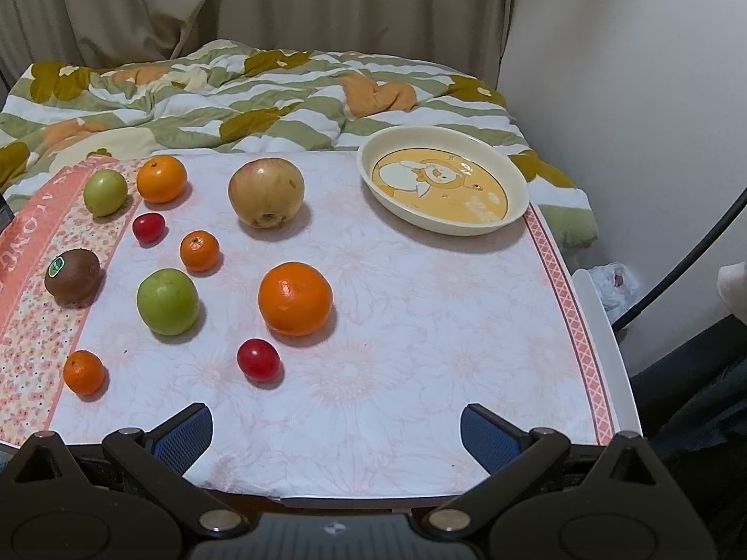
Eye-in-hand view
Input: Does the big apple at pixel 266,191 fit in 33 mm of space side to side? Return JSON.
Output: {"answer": false}
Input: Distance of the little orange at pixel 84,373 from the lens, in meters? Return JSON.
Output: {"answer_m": 0.261}
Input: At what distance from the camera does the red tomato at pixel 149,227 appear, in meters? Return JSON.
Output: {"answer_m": 0.359}
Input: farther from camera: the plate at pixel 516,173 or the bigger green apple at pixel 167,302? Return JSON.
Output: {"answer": "plate"}
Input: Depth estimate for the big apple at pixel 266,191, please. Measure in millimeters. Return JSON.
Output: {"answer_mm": 336}
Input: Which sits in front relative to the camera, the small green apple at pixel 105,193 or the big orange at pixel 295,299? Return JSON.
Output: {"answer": "big orange"}
